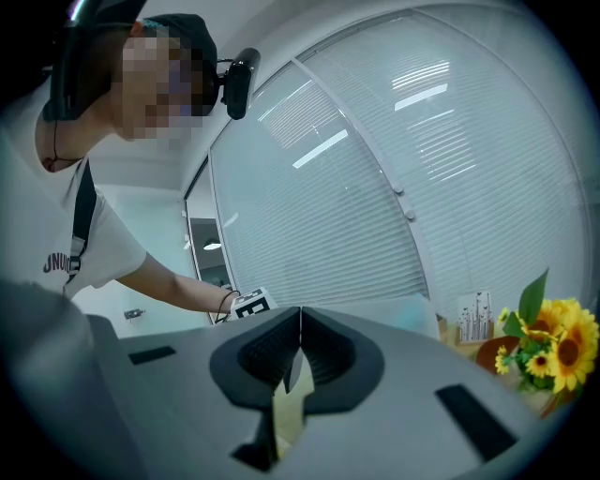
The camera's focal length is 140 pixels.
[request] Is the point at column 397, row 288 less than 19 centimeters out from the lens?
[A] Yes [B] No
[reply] B
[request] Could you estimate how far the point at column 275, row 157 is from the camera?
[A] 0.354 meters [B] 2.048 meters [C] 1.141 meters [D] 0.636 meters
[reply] D
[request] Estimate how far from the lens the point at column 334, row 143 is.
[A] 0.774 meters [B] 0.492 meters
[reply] B
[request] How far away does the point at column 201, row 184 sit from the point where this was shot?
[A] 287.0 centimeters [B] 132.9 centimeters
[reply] B
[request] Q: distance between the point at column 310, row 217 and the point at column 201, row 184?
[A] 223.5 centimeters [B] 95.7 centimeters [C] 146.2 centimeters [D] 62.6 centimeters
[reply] C
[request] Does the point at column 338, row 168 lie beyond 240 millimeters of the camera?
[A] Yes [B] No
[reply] A
